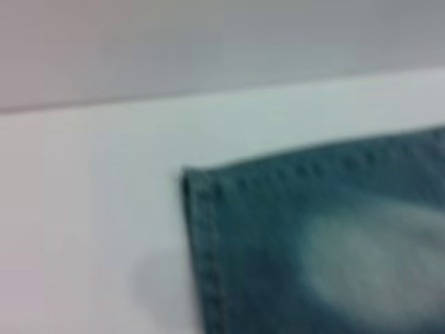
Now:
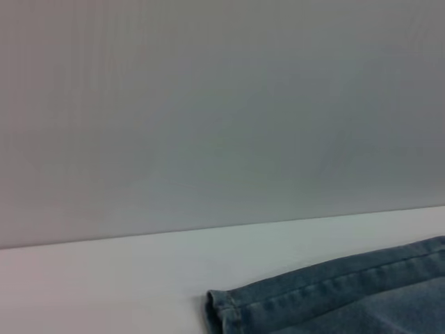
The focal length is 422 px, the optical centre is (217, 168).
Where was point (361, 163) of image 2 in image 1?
[420, 9]
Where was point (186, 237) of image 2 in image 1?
[251, 89]
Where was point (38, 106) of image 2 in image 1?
out of view
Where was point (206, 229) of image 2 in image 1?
[269, 83]
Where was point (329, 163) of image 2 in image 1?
[386, 10]
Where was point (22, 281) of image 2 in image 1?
[126, 122]
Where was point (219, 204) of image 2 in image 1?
[279, 58]
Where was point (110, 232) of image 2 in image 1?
[188, 85]
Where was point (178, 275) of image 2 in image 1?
[244, 118]
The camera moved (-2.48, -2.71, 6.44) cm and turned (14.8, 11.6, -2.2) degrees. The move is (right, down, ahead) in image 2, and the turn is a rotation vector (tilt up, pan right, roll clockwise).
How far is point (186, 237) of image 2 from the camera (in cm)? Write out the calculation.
Same point in image 1: (251, 89)
Lens distortion: small
With the camera's turn undone = (251, 89) rotated by (-14.8, -11.6, 2.2) degrees = (166, 199)
Parallax in y = 199 - 237 = -38 px
Pixels from centre = 199 - 168 = 31 px
Depth = (focal length · move down - pixels from centre · move ahead) / parallax = (422 · (-2.71) - 31 · 6.44) / (-38) = (-1143.62 - 199.64) / (-38) = -1343.26 / (-38) = 35.3 cm
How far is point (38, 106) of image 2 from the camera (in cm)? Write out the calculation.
Same point in image 1: out of view, so can't triangulate
Depth by eye ≈ 24.6 cm
